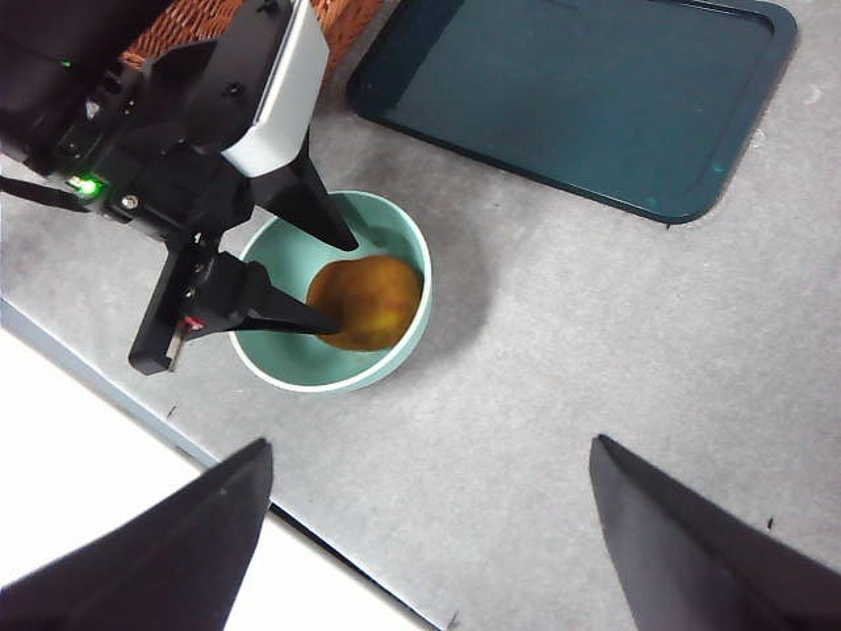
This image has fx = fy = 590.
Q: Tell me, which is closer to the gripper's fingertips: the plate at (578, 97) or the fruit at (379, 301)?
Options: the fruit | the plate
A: the fruit
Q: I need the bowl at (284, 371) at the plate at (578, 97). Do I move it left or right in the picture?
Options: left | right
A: right
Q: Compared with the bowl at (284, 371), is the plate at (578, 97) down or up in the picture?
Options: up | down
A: up
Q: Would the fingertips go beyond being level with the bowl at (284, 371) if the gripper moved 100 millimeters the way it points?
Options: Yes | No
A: No
